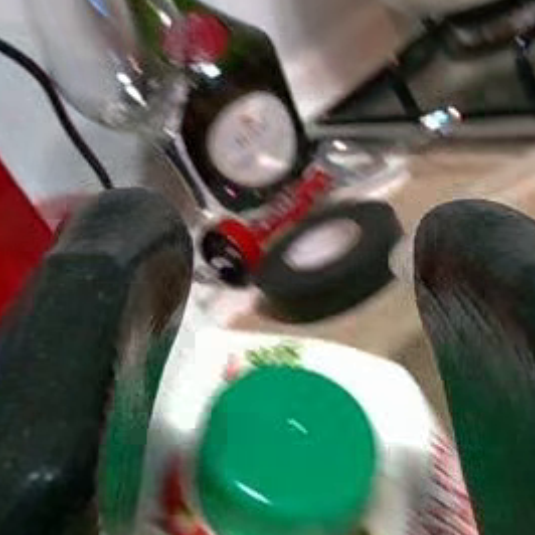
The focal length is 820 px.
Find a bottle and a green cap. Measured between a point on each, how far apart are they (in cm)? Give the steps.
Bottle: pixel (248, 145), depth ≈ 49.0 cm
Green cap: pixel (288, 447), depth ≈ 11.2 cm
Gap across the image ≈ 4.8 cm
Depth gap = 49.0 − 11.2 = 37.8 cm
Straight-line distance = √(gap across the image² + depth gap²) = √(4.8² + 37.8²) = 38.1 cm
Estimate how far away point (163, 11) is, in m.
0.481
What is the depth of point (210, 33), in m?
0.484
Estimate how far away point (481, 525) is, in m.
0.090
